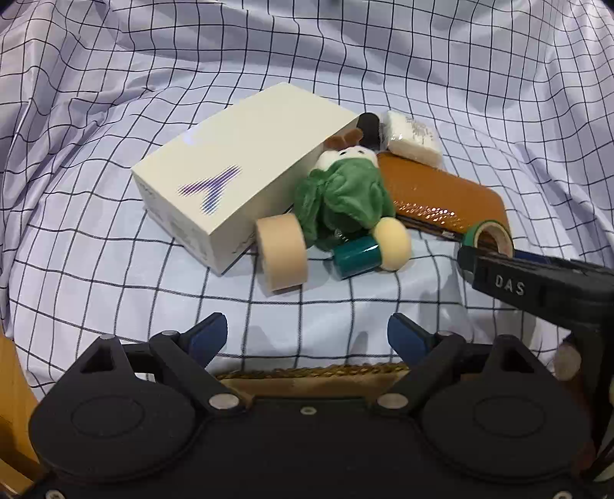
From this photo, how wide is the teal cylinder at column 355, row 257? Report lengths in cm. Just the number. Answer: 3.3
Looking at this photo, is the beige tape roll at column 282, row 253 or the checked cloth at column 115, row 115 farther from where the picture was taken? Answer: checked cloth
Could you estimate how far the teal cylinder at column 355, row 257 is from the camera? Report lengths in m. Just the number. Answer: 0.190
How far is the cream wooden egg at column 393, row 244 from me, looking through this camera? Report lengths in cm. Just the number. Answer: 19.0
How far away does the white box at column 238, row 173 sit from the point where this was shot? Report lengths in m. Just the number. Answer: 0.178
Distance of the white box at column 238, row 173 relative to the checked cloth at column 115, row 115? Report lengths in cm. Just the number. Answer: 24.3
